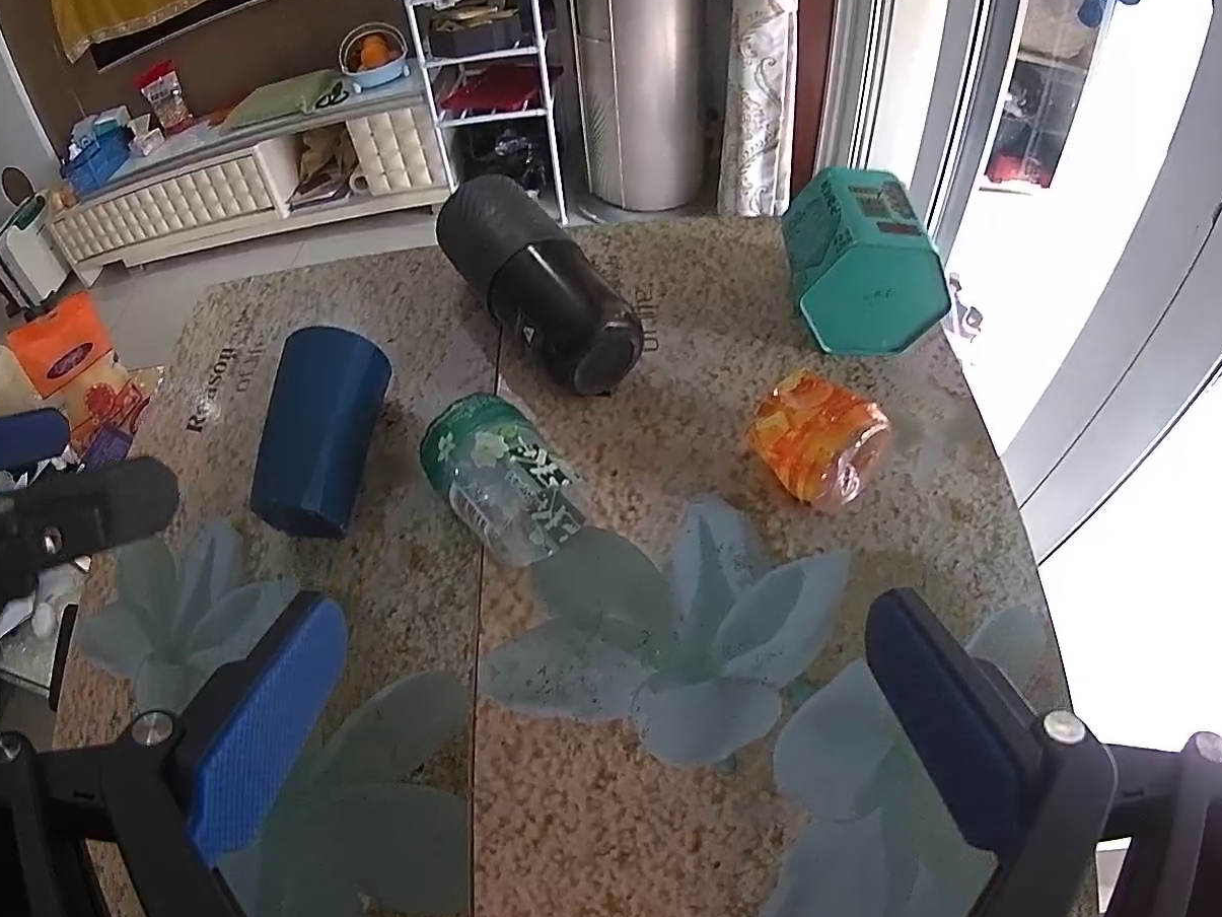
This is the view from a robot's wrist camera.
Question: What's the depth to the black cylinder in mm? No need to be exact. Digits only.
Answer: 393

Question: Give me the width of the black cylinder, please. In mm, please. No need to be exact. Digits only.
Answer: 70

